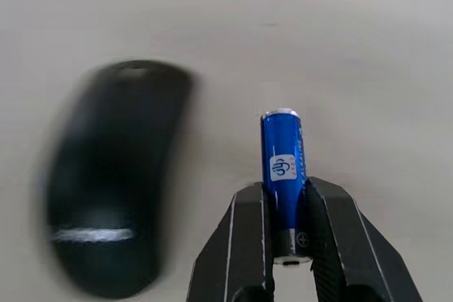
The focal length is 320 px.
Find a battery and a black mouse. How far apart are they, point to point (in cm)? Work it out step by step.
Battery: at (282, 134), depth: about 9.7 cm
Black mouse: at (92, 238), depth: about 12.9 cm
Difference in the image plane: about 8.5 cm
Depth difference = 12.9 - 9.7 = 3.2 cm
Total distance = sqrt(difference in the image plane^2 + depth difference^2) = sqrt(8.5^2 + 3.2^2) = 9.1 cm
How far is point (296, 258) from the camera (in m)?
0.08
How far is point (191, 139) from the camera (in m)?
0.15
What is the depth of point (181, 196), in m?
0.14
